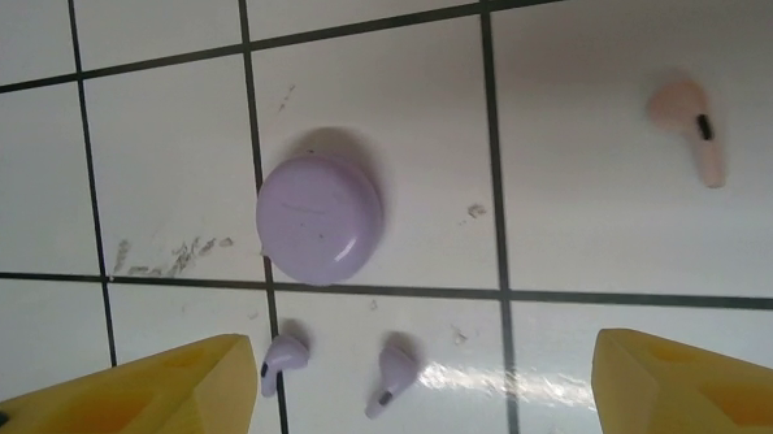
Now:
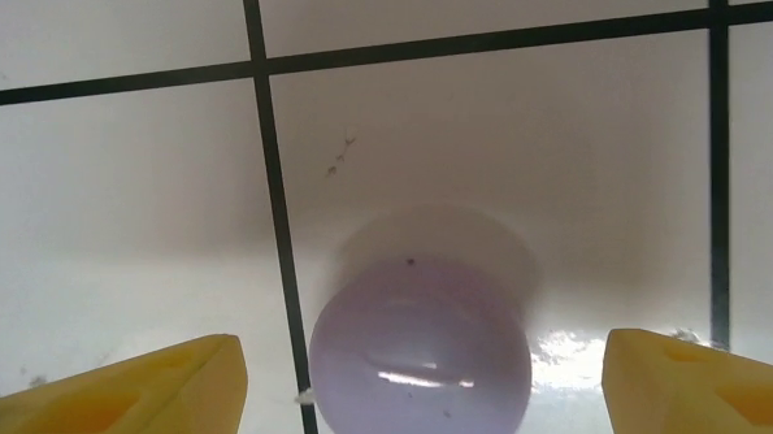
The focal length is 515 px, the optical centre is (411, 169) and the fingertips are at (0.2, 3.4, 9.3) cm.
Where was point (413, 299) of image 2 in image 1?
[307, 168]
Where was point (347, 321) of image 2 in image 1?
[276, 183]
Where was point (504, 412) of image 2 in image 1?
[352, 235]
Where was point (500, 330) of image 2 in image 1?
[357, 191]
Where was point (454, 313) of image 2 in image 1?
[327, 176]
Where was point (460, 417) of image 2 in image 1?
[328, 238]
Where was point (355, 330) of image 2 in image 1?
[278, 187]
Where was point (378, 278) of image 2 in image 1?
[297, 162]
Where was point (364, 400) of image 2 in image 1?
[281, 229]
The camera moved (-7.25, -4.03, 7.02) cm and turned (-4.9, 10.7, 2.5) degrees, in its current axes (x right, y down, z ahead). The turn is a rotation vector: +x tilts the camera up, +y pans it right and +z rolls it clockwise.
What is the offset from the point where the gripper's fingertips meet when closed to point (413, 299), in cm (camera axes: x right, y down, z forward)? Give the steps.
Same point in image 1: (307, 168)
Lens distortion: small
Corrected for the turn = (307, 168) rotated by (4.9, -10.7, -2.5) degrees = (200, 129)
Shift in x = 200 - 413 = -213 px
Pixels from centre = 200 - 411 = -211 px
Depth = (focal length · move right - pixels from centre · move ahead) / shift = (515 · (-7.25) - (-211) · 7.02) / (-213) = (-3733.75 - (-1481.22)) / (-213) = -2252.53 / (-213) = 10.6 cm
Right of the camera = (x - centre x) · depth / focal length = (413 - 411) · 10.6 / 515 = 0.0 cm
Down from the camera = (y - centre y) · depth / focal length = (299 - 169) · 10.6 / 515 = 2.7 cm
Offset = (right, down, depth) - fingertips = (0.0, 2.7, 10.6) - (0.2, 3.4, 9.3) = (-0.2, -0.7, 1.3) cm
Would closing now pinch that exact spot? maybe
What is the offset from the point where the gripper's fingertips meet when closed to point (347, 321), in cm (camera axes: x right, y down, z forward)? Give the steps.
Same point in image 1: (276, 183)
Lens distortion: small
Corrected for the turn = (276, 183) rotated by (4.9, -10.7, -2.5) degrees = (166, 147)
Shift in x = 166 - 347 = -181 px
Pixels from centre = 166 - 411 = -245 px
Depth = (focal length · move right - pixels from centre · move ahead) / shift = (515 · (-7.25) - (-245) · 7.02) / (-181) = (-3733.75 - (-1719.9)) / (-181) = -2013.85 / (-181) = 11.1 cm
Right of the camera = (x - centre x) · depth / focal length = (347 - 411) · 11.1 / 515 = -1.4 cm
Down from the camera = (y - centre y) · depth / focal length = (321 - 169) · 11.1 / 515 = 3.3 cm
Offset = (right, down, depth) - fingertips = (-1.4, 3.3, 11.1) - (0.2, 3.4, 9.3) = (-1.6, -0.1, 1.8) cm
Would closing now pinch that exact spot? no
